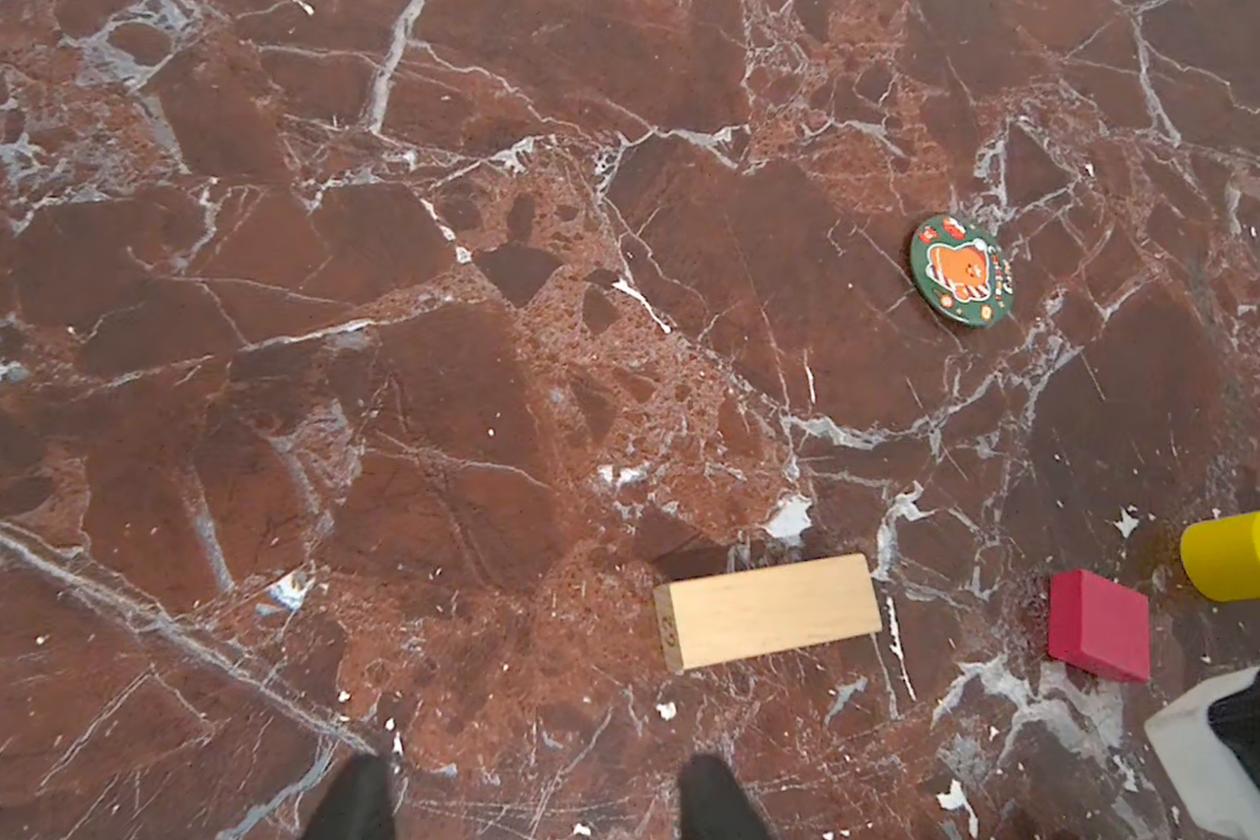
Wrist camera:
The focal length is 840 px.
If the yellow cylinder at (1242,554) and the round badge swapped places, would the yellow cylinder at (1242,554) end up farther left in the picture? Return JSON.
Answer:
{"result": "yes"}
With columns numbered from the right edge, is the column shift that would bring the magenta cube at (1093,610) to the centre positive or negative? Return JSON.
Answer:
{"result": "positive"}
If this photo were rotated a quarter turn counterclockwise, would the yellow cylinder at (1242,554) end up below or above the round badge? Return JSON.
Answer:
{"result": "above"}
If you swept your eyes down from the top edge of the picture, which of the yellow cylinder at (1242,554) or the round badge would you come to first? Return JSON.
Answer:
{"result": "the round badge"}
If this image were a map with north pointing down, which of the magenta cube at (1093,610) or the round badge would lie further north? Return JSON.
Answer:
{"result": "the magenta cube"}
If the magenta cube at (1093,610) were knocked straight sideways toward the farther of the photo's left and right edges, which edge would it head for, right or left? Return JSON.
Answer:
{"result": "left"}
